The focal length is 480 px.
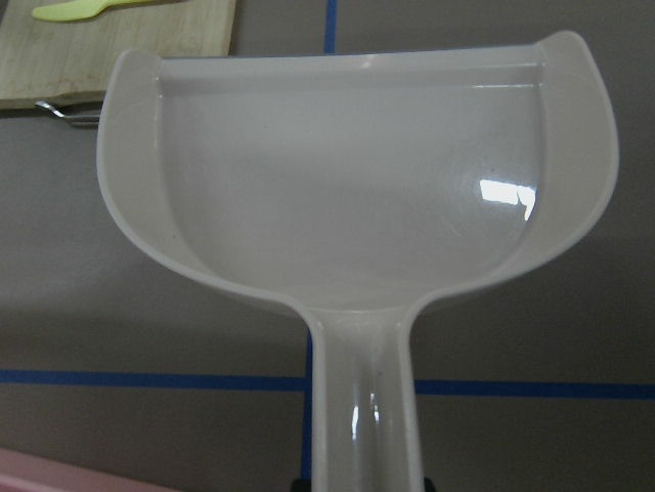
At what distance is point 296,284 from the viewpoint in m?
0.211

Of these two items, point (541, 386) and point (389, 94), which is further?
point (541, 386)

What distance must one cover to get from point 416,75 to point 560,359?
0.757ft

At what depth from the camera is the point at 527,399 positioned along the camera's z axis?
0.335m

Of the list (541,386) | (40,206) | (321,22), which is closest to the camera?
(541,386)

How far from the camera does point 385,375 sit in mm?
145

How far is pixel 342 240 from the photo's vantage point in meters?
0.222

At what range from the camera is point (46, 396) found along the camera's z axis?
36.8cm

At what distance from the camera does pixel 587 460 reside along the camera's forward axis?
319mm

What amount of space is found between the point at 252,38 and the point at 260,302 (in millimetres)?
395

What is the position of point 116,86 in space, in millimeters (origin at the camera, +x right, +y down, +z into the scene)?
(-99, -76, 223)

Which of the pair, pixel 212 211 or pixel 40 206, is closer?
pixel 212 211

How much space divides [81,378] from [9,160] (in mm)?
226

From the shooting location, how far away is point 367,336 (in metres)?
0.151

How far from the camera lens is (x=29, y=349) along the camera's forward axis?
0.382 m

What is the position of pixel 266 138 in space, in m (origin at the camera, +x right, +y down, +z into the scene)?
(-0.032, -0.057, 0.245)

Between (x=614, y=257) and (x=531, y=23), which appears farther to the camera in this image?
(x=531, y=23)

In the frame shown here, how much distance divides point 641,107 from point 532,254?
31.8cm

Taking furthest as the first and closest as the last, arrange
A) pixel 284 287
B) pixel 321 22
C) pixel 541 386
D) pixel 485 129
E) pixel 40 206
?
1. pixel 321 22
2. pixel 40 206
3. pixel 541 386
4. pixel 485 129
5. pixel 284 287

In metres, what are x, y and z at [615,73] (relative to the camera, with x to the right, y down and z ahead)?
(0.253, -0.154, 0.417)

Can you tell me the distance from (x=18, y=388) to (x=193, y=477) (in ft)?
0.523

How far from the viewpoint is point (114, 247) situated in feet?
1.323

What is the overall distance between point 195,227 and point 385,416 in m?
0.126
